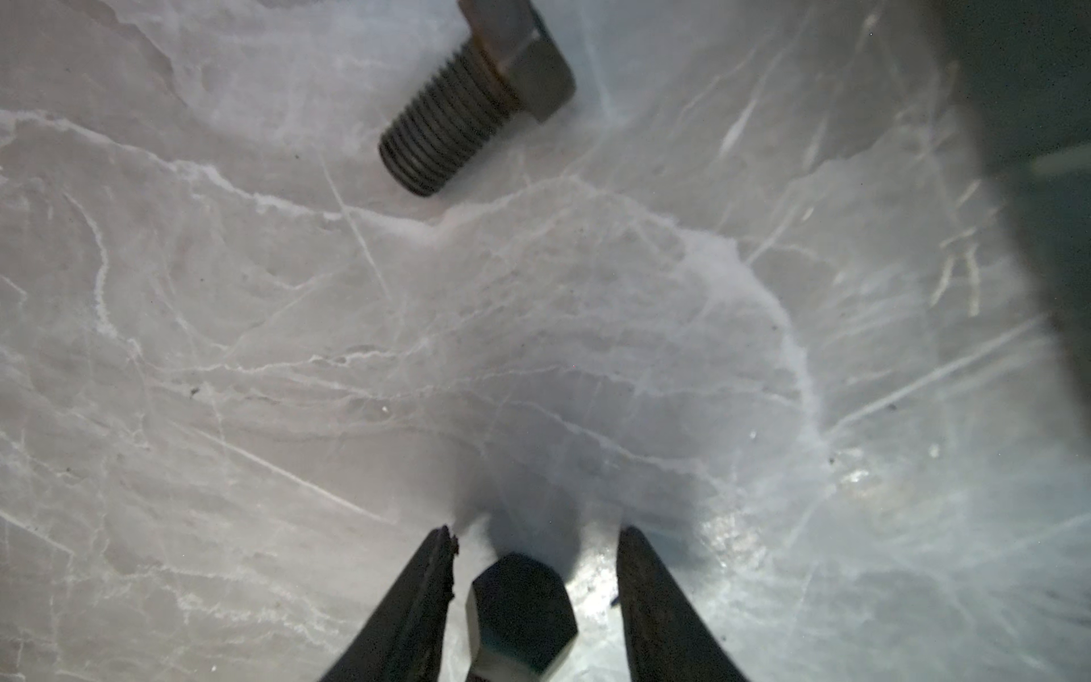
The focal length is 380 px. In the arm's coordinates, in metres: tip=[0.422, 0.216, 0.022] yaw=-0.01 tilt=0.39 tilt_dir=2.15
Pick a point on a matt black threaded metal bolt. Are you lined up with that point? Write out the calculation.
Matt black threaded metal bolt: at (475, 104)
Going straight down, the gripper lands at: (535, 532)
Error right in the picture: about -0.008 m
Error up in the picture: about 0.093 m
Picture right, in the arm's axes = (cos(yaw), sin(yaw)) = (cos(-0.01), sin(-0.01)) = (1.000, -0.010)
Picture up, in the arm's axes = (-sin(yaw), cos(yaw)) = (0.010, 1.000)
Move = error right * picture right + error up * picture up = -0.008 * (1.000, -0.010) + 0.093 * (0.010, 1.000) = (-0.007, 0.093) m
New position = tip + move = (0.422, 0.216) + (-0.007, 0.093) = (0.415, 0.309) m
Distance to move = sqrt((-0.007)^2 + 0.093^2) = 0.093 m
Lined up (within 0.02 m)? 0.093 >= 0.02, so no
